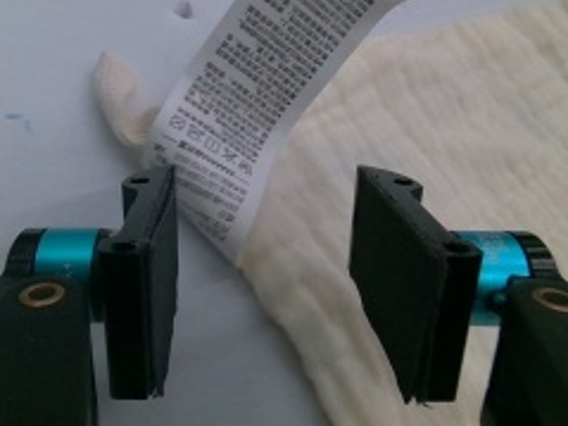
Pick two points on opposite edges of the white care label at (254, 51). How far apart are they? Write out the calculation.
Physical size ≈ 2.8 cm
Endpoints: (219, 26), (315, 96)
Apparent size = √((315 − 219)² + (96 − 26)²) = 119 px
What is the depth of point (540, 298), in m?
0.069
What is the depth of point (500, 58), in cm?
17.6
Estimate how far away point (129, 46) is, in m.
0.142
